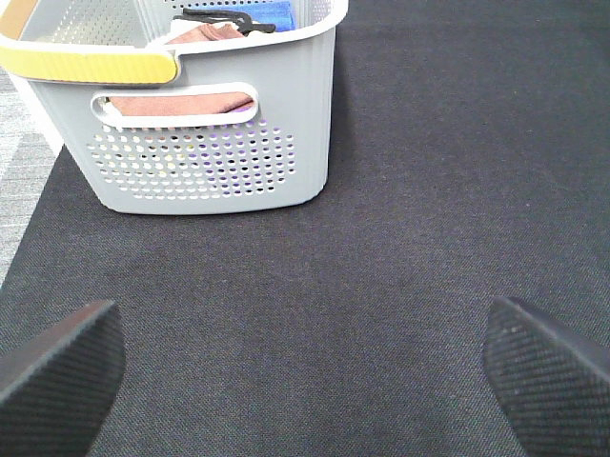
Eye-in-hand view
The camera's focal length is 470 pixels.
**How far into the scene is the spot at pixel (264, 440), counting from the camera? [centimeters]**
31.9

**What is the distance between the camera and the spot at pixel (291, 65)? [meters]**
0.313

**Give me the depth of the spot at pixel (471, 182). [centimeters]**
45.8

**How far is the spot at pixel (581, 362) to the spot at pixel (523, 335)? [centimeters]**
1.8

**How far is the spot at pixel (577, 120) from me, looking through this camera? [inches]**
20.0

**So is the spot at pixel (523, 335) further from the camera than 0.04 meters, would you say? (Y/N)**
Y.

